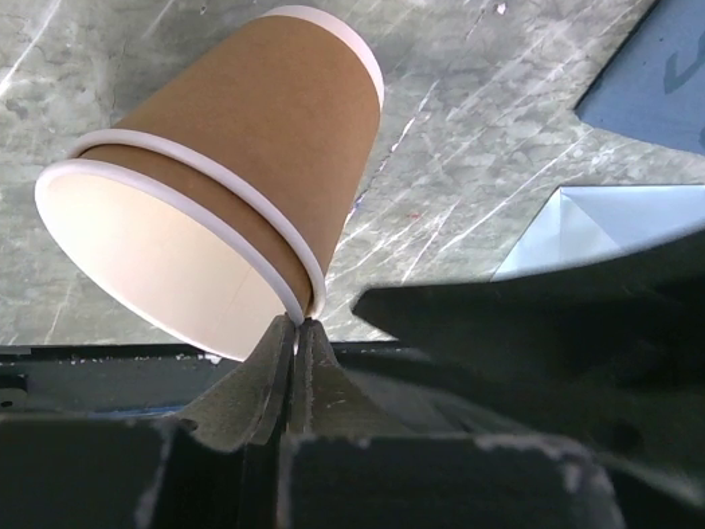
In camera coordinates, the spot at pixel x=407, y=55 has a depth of 250 mm.
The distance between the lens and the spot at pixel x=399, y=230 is 348 mm.
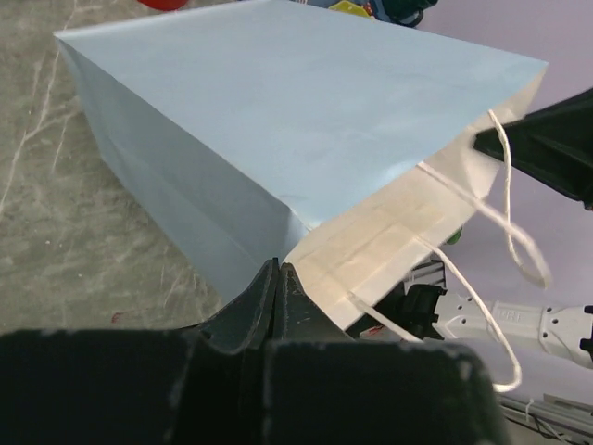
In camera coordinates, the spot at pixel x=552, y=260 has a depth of 708 mm.
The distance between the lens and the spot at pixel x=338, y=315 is 224 mm.
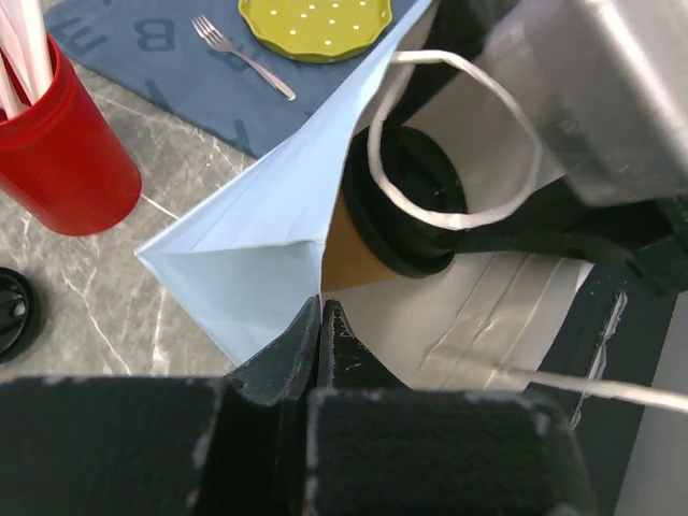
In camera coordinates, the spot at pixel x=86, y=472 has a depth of 30 mm.
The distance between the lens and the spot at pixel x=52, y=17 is 504 mm.
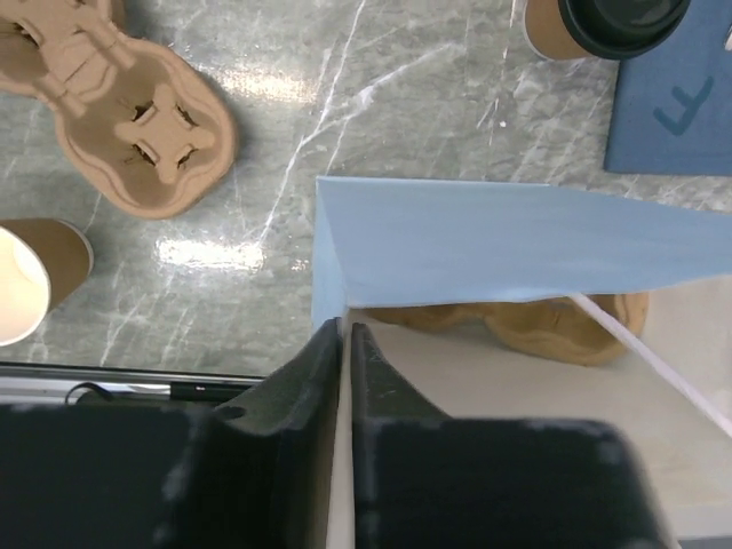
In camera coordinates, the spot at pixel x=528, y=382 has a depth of 306 mm.
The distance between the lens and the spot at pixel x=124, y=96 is 313 mm.
